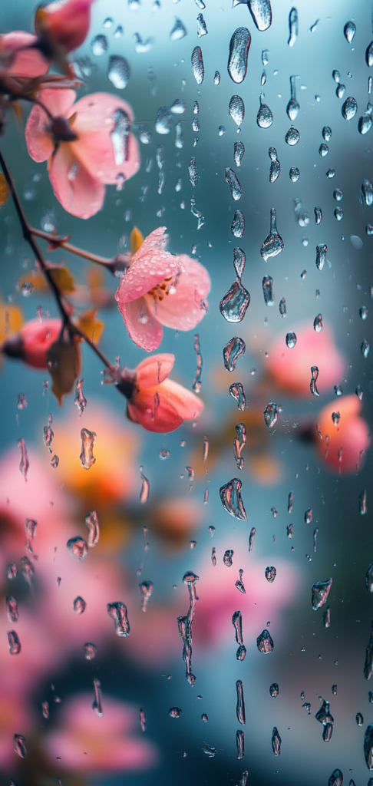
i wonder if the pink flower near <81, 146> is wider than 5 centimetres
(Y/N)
N
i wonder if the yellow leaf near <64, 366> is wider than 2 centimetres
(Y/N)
N
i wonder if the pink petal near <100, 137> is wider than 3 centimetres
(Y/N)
N
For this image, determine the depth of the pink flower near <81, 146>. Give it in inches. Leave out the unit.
5.7
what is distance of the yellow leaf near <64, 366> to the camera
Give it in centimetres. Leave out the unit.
14.9
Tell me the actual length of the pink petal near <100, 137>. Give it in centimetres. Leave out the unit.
2.1
